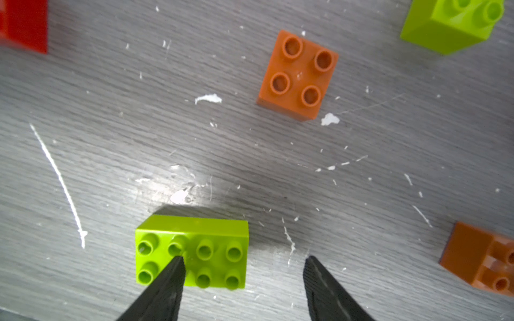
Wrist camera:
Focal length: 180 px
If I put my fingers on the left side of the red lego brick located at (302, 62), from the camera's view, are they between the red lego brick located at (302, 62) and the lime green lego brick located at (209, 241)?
yes
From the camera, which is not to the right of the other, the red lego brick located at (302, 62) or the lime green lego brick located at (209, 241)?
the lime green lego brick
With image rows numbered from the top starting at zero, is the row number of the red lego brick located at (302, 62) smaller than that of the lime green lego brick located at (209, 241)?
yes
